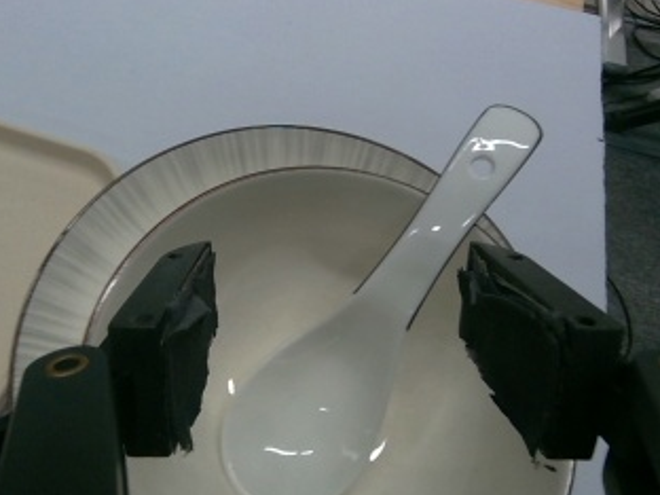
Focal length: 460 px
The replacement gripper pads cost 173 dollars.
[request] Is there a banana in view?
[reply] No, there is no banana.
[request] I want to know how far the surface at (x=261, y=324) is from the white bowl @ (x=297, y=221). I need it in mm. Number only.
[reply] 40
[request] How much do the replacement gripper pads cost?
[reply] The replacement gripper pads cost 173 dollars.
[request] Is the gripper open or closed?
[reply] The gripper is open.
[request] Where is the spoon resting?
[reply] In the bowl
